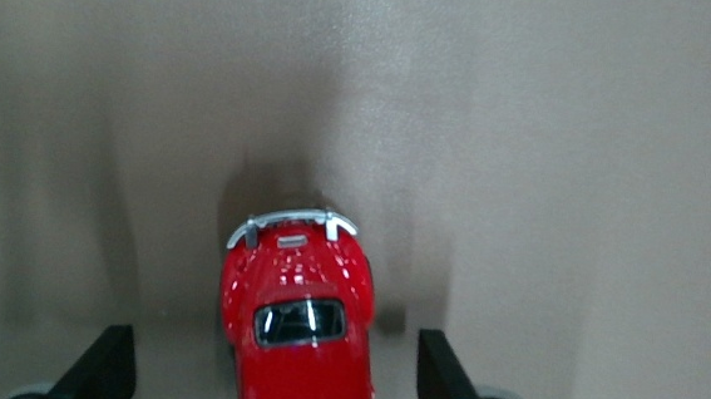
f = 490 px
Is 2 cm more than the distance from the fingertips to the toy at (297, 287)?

no

